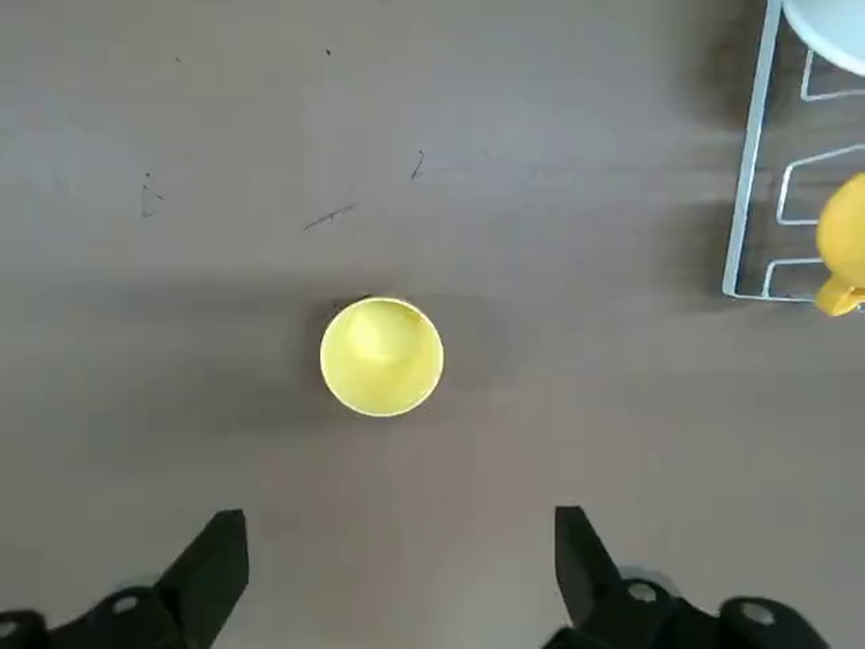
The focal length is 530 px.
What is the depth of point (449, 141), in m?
0.38
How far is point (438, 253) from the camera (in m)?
0.40
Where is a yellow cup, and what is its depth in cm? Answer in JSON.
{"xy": [381, 356], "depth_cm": 38.2}
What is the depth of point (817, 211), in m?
0.40
